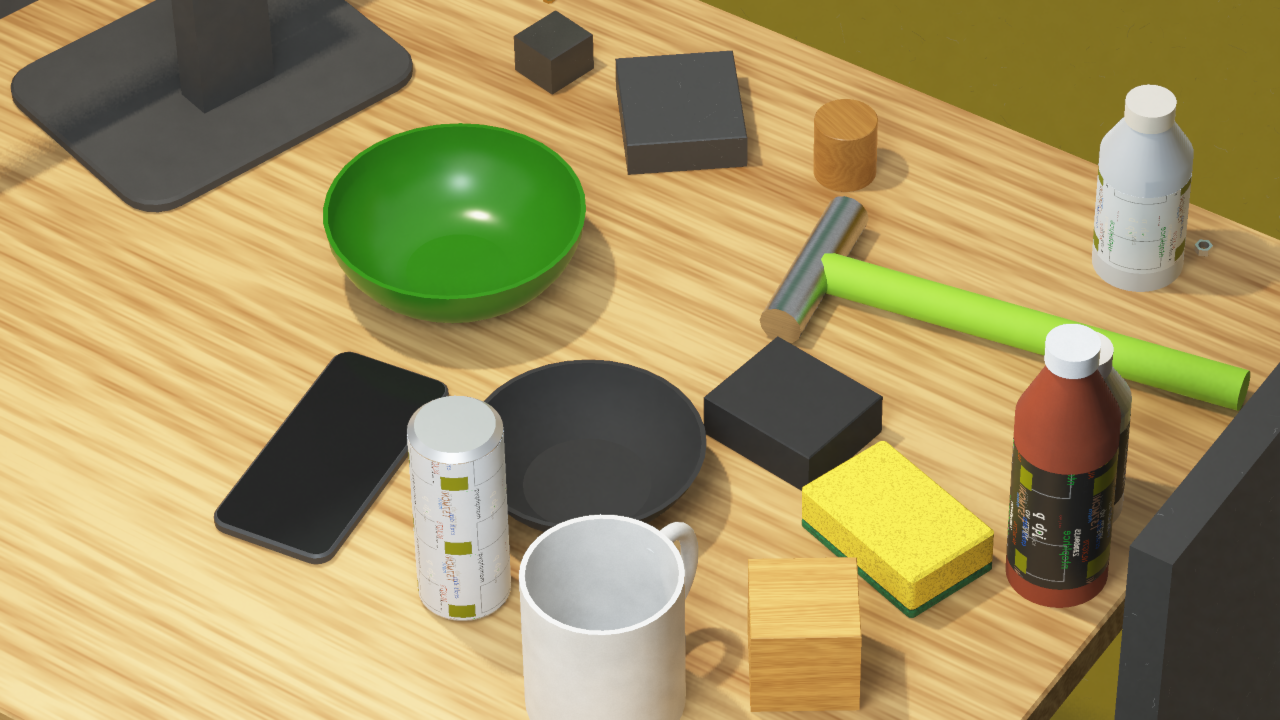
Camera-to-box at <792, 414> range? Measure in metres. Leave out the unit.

2.62

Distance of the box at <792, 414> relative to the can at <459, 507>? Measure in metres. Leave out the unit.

0.24

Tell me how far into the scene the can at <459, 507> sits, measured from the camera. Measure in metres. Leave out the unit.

2.48

